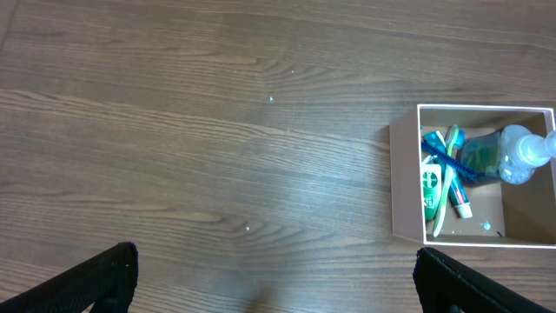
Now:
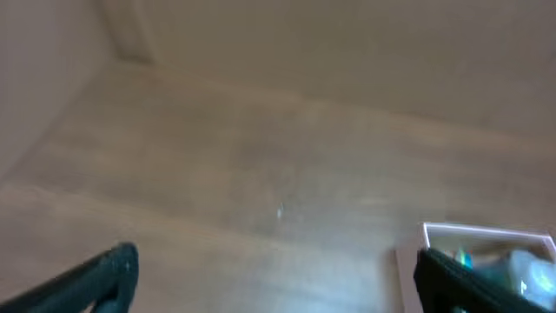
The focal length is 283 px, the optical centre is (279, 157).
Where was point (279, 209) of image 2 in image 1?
[270, 95]
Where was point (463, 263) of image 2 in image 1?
[455, 139]
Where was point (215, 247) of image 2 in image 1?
[210, 136]
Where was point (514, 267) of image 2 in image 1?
[504, 142]
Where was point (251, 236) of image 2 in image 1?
[244, 123]
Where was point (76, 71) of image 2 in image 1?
out of view
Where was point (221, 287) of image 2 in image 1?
[220, 172]
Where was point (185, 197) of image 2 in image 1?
[172, 89]
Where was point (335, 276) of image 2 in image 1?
[327, 155]
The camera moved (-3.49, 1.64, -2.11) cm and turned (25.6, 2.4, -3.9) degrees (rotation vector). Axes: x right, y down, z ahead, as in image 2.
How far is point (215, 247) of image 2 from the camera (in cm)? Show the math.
In image 1: (210, 136)
Lens distortion: small
With the camera's turn undone = (210, 136) rotated by (-25.6, -2.4, 3.9) degrees = (189, 262)
Parallax in x = 189 - 215 = -26 px
Pixels from centre = 189 - 279 = -90 px
Depth = (focal length * move right - pixels from centre * move ahead) / parallax = (283 * (-3.49) - (-90) * (-2.11)) / (-26) = (-987.67 - 189.9) / (-26) = -1177.57 / (-26) = 45.3 cm
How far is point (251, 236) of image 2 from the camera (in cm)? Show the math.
In image 1: (244, 123)
Lens distortion: small
With the camera's turn undone = (244, 123) rotated by (-25.6, -2.4, 3.9) degrees = (228, 250)
Parallax in x = 228 - 251 = -23 px
Pixels from centre = 228 - 279 = -51 px
Depth = (focal length * move right - pixels from centre * move ahead) / parallax = (283 * (-3.49) - (-51) * (-2.11)) / (-23) = (-987.67 - 107.61) / (-23) = -1095.28 / (-23) = 47.6 cm
